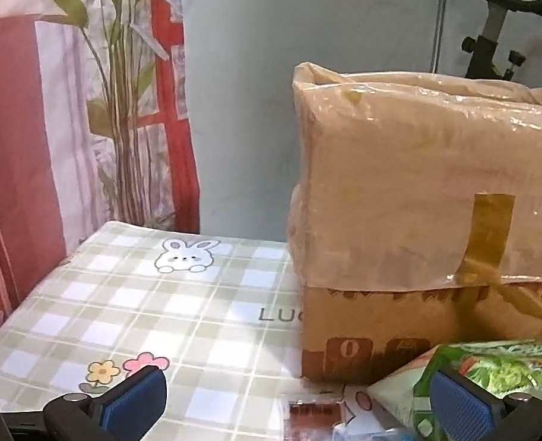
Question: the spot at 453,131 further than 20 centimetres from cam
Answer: yes

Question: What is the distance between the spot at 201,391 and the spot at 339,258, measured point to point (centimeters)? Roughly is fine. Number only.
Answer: 16

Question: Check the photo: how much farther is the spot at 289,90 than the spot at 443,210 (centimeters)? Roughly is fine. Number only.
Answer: 105

